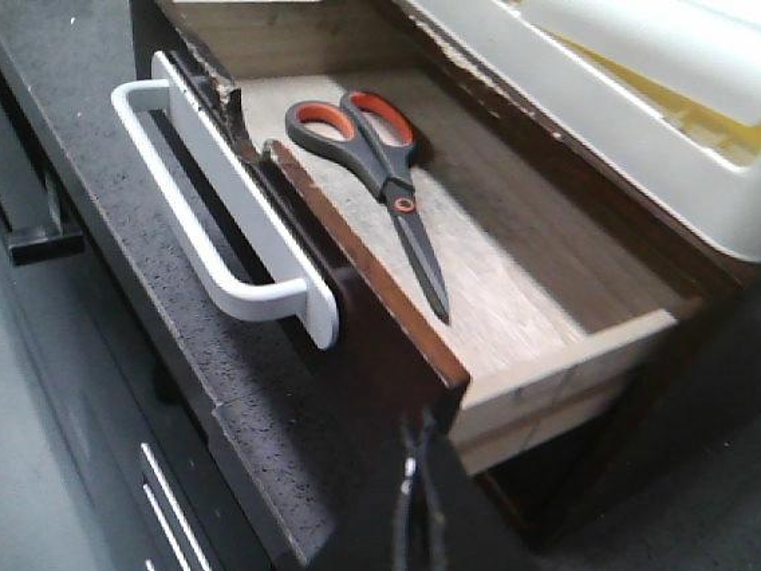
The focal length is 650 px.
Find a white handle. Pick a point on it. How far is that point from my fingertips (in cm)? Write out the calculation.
Where the fingertips would meet: at (421, 485), depth ≈ 11.7 cm
White handle: at (300, 294), depth ≈ 24.2 cm
Forward = object depth − fingertip depth = 24.2 − 11.7 = 12.5 cm
Right of the fingertips ≈ -4.4 cm
Down from the fingertips ≈ -3.7 cm
Distance = √(forward² + right² + down²) = √(12.5² + (-4.4)² + (-3.7)²) = 13.8 cm
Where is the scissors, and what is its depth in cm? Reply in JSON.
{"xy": [373, 157], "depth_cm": 36.6}
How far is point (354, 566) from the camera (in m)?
0.075
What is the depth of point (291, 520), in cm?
35.5
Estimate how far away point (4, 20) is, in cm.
64.1
